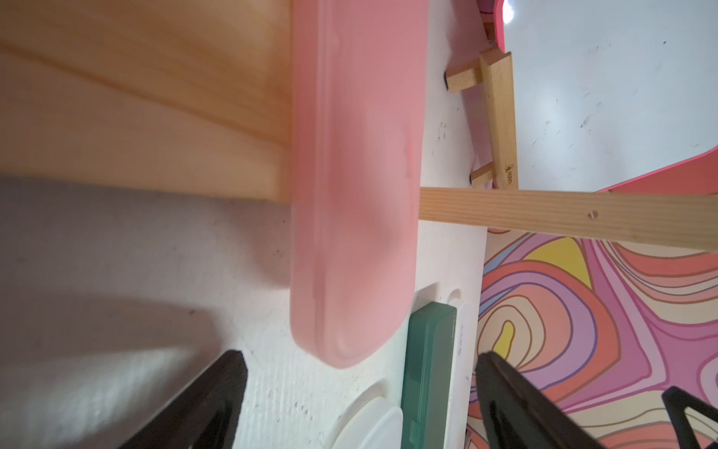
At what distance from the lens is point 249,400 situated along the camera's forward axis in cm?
11.6

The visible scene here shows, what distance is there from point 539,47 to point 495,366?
0.276m

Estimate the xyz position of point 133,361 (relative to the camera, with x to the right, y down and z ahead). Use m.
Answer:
(-0.070, 0.040, 0.082)

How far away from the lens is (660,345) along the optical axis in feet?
1.370

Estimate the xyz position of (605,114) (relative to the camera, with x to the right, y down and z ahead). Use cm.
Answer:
(28.8, -12.1, 29.2)

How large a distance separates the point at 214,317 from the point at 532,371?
0.638 metres

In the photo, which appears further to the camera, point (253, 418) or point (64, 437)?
point (253, 418)

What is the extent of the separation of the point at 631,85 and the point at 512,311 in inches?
16.69

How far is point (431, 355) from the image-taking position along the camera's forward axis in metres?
0.246

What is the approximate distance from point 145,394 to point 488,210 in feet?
0.527

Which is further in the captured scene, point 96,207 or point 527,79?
point 527,79

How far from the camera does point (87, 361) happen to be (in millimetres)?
74

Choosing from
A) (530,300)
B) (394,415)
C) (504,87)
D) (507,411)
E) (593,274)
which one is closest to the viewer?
(507,411)

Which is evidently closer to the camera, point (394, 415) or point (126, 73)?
point (126, 73)

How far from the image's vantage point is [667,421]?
1.341 feet

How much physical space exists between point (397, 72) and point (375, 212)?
5.9 centimetres

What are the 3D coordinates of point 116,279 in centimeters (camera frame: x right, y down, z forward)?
(-7.1, 1.5, 7.7)

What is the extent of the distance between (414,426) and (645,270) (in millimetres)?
492

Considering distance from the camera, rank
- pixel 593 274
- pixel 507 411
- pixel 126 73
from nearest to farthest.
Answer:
1. pixel 126 73
2. pixel 507 411
3. pixel 593 274

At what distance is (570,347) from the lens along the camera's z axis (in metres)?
0.487

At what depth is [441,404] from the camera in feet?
0.895

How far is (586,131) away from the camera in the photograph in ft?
1.012

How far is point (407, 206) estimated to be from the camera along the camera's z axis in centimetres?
13.0
